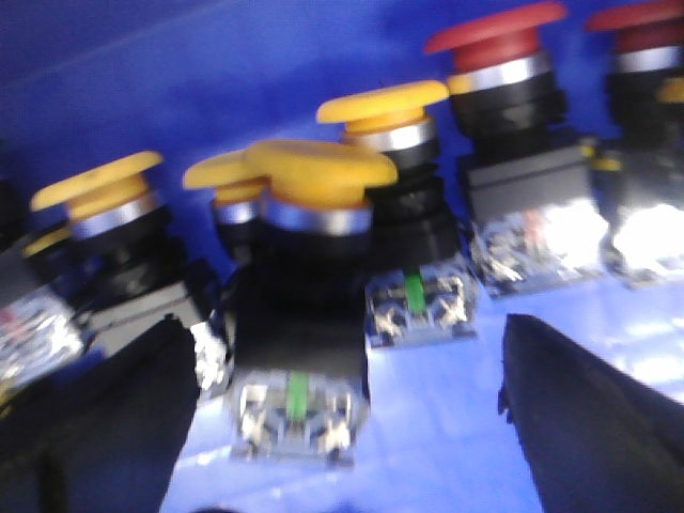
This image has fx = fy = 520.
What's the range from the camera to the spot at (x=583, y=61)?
About 16.3 centimetres
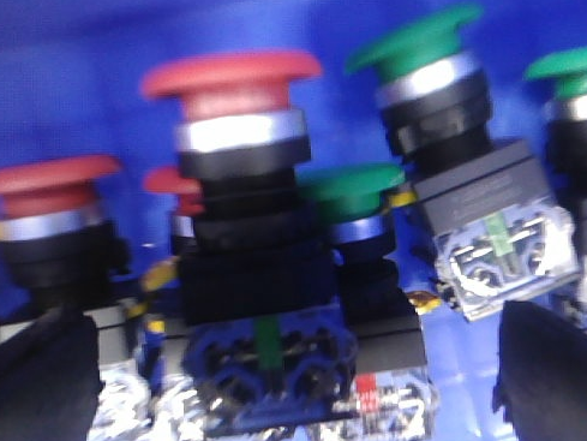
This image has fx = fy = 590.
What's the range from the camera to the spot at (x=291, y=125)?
About 12.2 centimetres
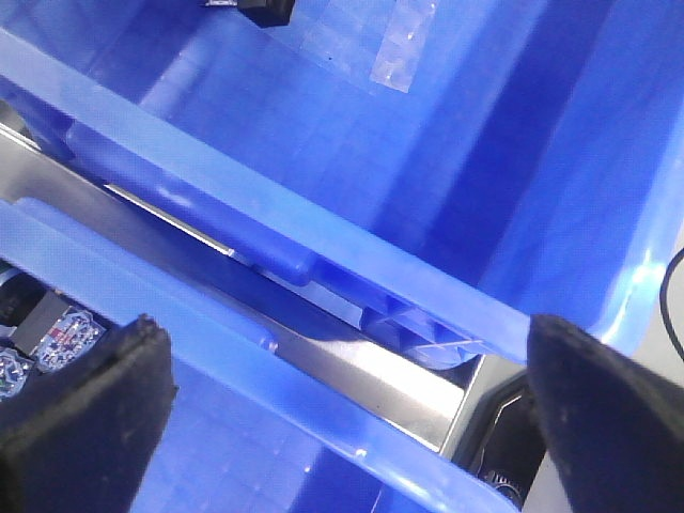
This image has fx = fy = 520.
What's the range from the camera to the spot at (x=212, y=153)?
About 18.0 centimetres
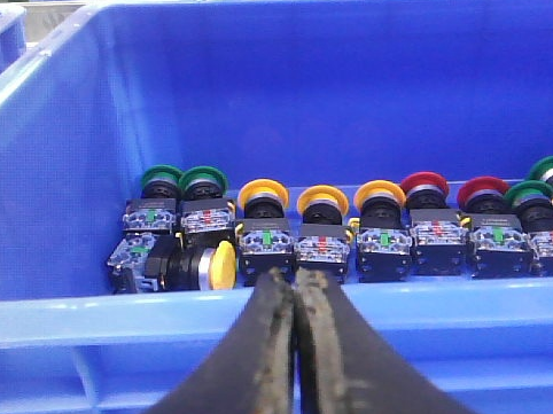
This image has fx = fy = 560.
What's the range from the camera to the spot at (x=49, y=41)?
About 32.5 centimetres
